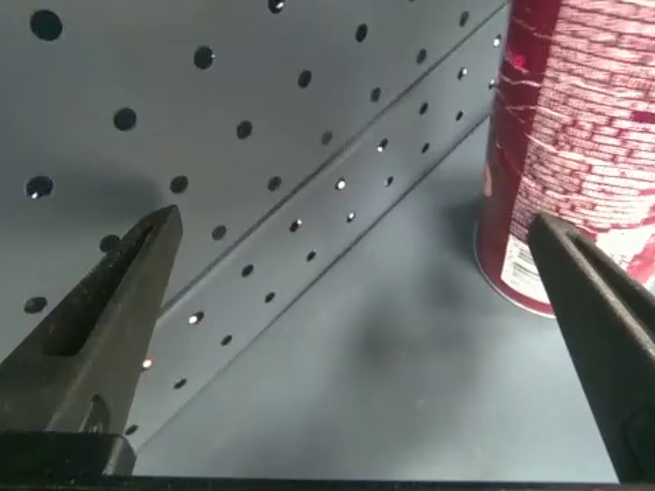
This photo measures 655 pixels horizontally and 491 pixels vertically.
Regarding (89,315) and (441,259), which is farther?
(441,259)

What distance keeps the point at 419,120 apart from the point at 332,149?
0.051m

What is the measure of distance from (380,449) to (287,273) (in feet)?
0.249

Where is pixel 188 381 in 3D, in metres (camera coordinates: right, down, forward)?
(-0.056, 0.055, 0.178)

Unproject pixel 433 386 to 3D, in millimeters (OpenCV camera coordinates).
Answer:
(40, 54, 170)

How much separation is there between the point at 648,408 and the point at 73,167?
0.422 ft

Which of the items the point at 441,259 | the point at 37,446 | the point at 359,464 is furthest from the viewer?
the point at 441,259

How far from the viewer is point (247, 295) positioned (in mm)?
175

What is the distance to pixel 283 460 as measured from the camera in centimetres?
16.5

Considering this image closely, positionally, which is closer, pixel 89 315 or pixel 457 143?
pixel 89 315

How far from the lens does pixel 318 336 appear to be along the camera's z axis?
189 millimetres

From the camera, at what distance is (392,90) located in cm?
16.8

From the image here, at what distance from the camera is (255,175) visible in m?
0.144

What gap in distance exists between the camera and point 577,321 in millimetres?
103

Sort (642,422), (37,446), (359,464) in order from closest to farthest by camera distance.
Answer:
(37,446), (642,422), (359,464)

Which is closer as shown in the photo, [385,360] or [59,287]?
[59,287]

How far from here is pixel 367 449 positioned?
0.161 meters

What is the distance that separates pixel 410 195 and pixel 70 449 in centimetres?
18.2

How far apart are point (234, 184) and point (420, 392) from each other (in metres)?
0.103

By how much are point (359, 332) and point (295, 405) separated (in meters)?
0.039

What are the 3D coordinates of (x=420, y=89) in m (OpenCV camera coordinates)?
(0.038, -0.063, 0.180)

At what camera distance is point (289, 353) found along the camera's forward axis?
18.7 cm

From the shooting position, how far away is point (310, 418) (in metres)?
0.171
